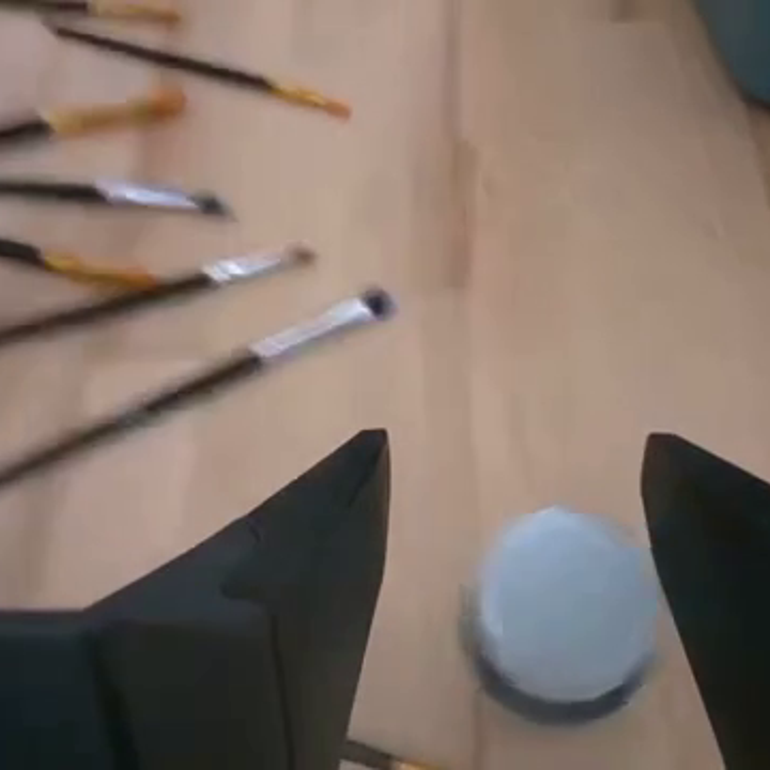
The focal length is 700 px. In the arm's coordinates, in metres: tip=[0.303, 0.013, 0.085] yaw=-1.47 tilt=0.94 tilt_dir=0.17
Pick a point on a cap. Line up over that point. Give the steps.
Cap: at (565, 610)
Spot straight below the gripper: (531, 642)
Error right in the image ~ 0.010 m
Error up in the image ~ 0.009 m
Image right, in the arm's axes = (cos(yaw), sin(yaw)) = (cos(-1.47), sin(-1.47)) = (0.101, -0.995)
Image up, in the arm's axes = (-sin(yaw), cos(yaw)) = (0.995, 0.101)
Move = error right * image right + error up * image up = 0.010 * (0.101, -0.995) + 0.009 * (0.995, 0.101) = (0.010, -0.009) m
New position = tip + move = (0.303, 0.013) + (0.010, -0.009) = (0.313, 0.004) m
Distance to move = sqrt(0.010**2 + (-0.009)**2) = 0.013 m
Lined up before the move (within 0.02 m)? 0.013 < 0.02, so yes
